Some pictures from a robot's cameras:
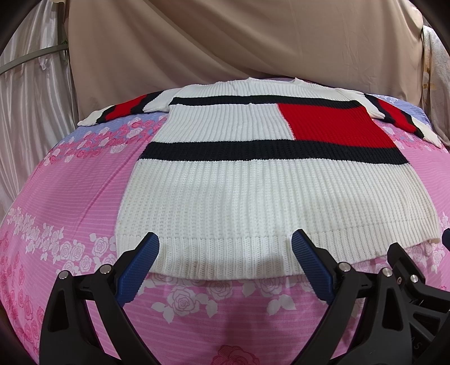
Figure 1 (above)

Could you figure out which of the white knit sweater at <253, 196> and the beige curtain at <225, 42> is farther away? Checking the white knit sweater at <253, 196> against the beige curtain at <225, 42>, the farther from the camera turns out to be the beige curtain.
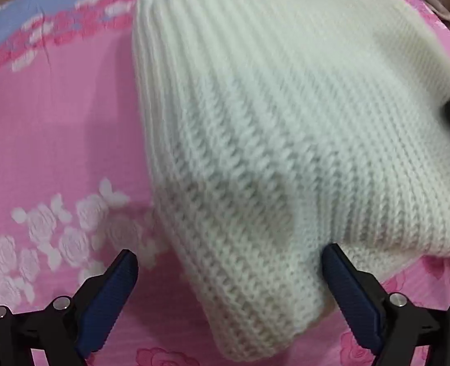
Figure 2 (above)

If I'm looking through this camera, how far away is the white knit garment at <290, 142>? The distance from the camera to the white knit garment at <290, 142> is 9.5 cm.
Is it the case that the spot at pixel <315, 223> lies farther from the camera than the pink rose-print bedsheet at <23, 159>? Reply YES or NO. NO
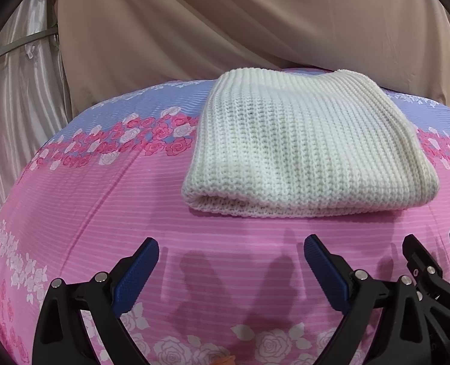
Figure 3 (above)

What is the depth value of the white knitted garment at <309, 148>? From where the picture was taken, the white knitted garment at <309, 148> is about 11.3 cm away.
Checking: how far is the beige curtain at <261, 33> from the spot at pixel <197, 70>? The distance from the beige curtain at <261, 33> to the spot at pixel <197, 70> is 21.0 cm.
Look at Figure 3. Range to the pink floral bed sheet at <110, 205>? The camera is separated from the pink floral bed sheet at <110, 205> by 17.1 cm.
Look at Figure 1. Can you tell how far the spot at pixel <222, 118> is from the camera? Measured from the camera, the spot at pixel <222, 118> is 31.0 cm away.
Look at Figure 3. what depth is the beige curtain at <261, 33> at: Relative to the camera, the beige curtain at <261, 33> sits at a depth of 34.1 cm.
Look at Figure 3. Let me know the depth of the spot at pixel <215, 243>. From where the picture was taken, the spot at pixel <215, 243> is about 13.5 cm away.
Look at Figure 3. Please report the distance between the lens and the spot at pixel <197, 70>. Judging by eye, the spot at pixel <197, 70> is 46.2 cm from the camera.
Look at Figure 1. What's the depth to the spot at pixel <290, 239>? The spot at pixel <290, 239> appears at a camera distance of 13.9 cm.
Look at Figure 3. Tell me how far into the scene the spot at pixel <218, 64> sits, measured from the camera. The spot at pixel <218, 64> is at a depth of 44.3 cm.
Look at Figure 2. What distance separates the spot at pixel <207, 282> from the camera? The spot at pixel <207, 282> lies at roughly 9.6 cm from the camera.
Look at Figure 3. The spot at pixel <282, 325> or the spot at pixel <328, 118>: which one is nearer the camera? Comparing the spot at pixel <282, 325> and the spot at pixel <328, 118>, the smaller distance from the camera belongs to the spot at pixel <282, 325>.
